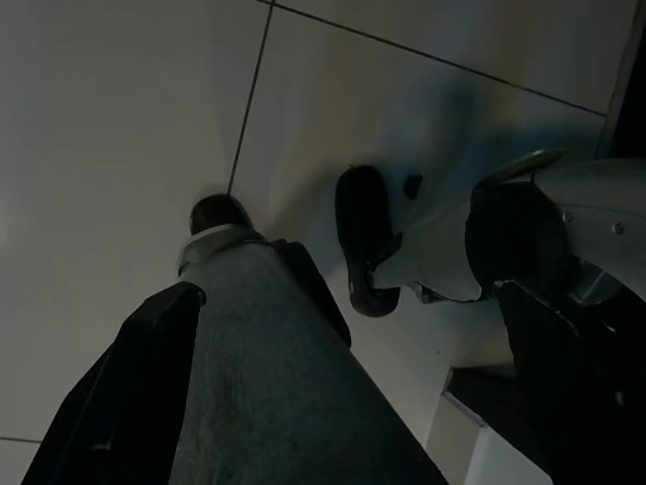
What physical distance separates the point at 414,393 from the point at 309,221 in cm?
28.5

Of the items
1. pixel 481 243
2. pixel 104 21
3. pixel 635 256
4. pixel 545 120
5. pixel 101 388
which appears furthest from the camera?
pixel 545 120

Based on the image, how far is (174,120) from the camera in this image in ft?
1.910

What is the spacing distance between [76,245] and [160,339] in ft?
1.842

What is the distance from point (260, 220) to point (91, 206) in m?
0.199

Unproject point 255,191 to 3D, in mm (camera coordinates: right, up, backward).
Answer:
(-84, 63, -623)

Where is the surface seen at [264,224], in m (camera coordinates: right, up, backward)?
(-0.074, 0.023, -0.632)

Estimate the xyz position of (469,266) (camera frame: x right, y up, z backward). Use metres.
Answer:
(0.104, -0.017, -0.367)

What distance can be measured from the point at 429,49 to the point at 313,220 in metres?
0.264

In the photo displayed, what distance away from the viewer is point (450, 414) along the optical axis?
2.316 ft

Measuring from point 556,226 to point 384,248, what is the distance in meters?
0.291

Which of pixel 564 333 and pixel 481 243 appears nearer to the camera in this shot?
pixel 564 333

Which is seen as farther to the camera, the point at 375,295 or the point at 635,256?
the point at 375,295

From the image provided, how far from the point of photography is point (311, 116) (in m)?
0.622

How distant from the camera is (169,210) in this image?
600 mm

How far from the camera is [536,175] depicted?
1.073 ft

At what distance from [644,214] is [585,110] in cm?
54.3

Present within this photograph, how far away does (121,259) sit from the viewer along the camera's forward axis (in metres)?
0.597

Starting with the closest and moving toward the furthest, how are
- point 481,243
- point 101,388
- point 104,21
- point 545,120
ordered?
point 101,388 < point 481,243 < point 104,21 < point 545,120

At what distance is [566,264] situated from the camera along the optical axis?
304 mm

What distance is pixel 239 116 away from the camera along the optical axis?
0.600 m

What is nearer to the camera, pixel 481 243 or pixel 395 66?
pixel 481 243

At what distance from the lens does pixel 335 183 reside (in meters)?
0.645
